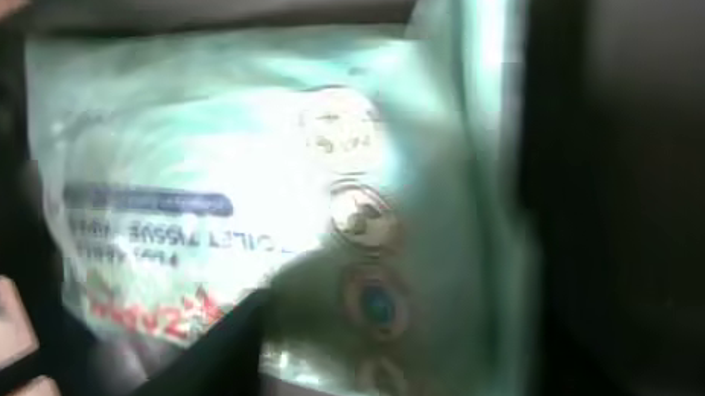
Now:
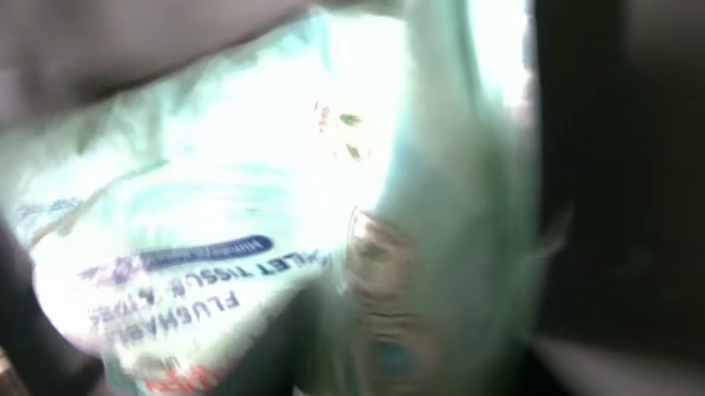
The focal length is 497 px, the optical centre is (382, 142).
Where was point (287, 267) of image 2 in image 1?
moved
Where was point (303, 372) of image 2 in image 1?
on the gripper
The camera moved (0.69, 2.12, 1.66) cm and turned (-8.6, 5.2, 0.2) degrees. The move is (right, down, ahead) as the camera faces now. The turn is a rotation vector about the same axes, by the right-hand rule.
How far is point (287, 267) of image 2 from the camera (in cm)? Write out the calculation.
Same point in image 1: it moved, so can't triangulate
Estimated depth ≈ 9.2 cm
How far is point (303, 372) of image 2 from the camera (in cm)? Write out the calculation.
Same point in image 1: it moves with the camera, so can't triangulate
Estimated depth ≈ 8.5 cm
